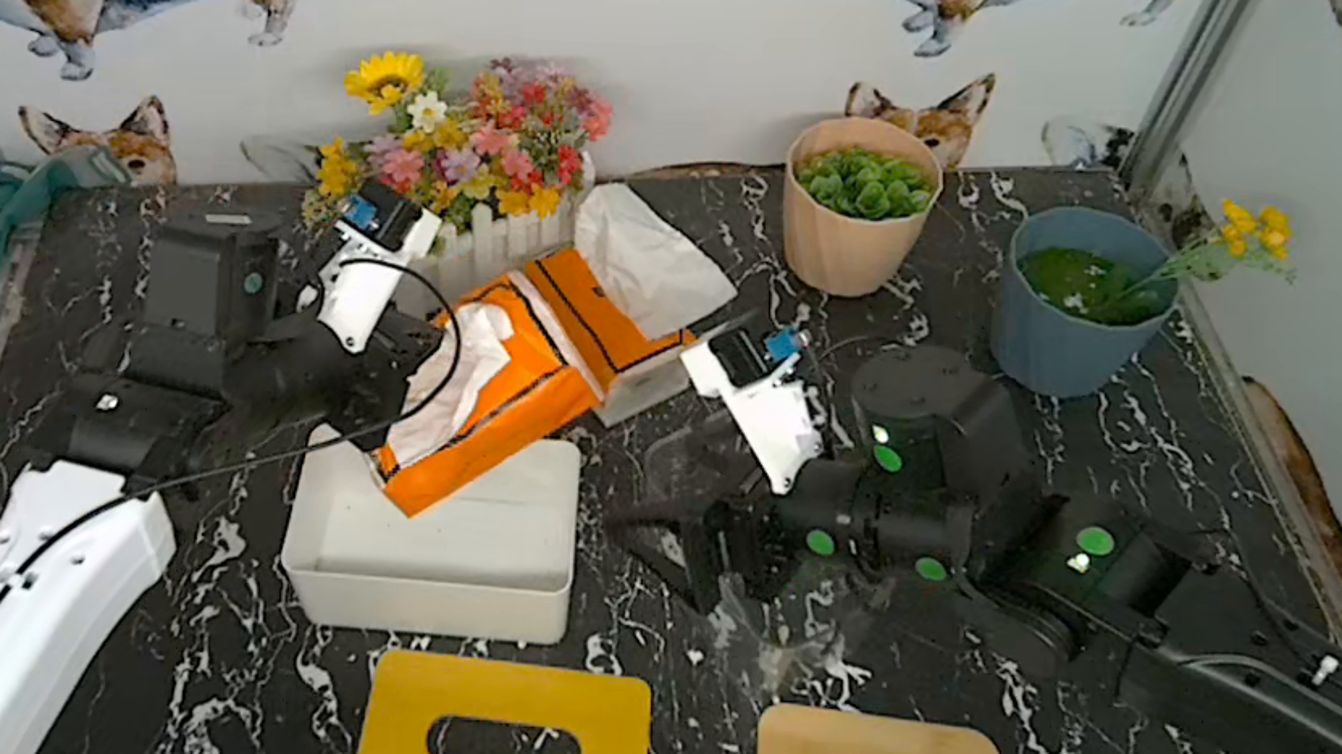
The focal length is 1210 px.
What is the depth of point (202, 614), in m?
0.945
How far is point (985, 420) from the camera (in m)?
0.540
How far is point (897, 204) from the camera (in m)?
1.046
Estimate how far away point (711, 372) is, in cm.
64.8
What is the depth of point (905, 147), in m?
1.115
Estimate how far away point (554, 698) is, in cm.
90.2
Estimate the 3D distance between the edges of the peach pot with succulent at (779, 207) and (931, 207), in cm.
12.9
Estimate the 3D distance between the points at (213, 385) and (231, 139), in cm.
69.0
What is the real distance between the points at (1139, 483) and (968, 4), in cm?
45.8
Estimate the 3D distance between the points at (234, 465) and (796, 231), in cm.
65.5
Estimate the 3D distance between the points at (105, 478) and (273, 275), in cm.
14.5
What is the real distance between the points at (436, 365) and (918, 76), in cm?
65.6
